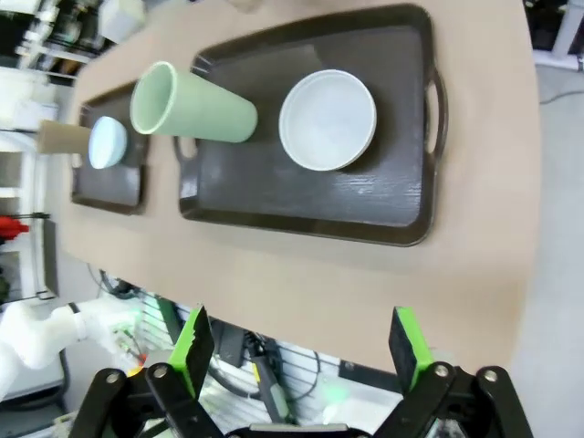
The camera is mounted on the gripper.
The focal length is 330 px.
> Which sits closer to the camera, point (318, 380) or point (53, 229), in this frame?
Point (318, 380)
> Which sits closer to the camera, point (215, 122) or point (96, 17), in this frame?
Point (215, 122)
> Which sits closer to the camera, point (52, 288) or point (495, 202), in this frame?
Point (495, 202)
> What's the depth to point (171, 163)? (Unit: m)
About 0.570 meters
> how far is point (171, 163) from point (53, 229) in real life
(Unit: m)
About 3.674 meters
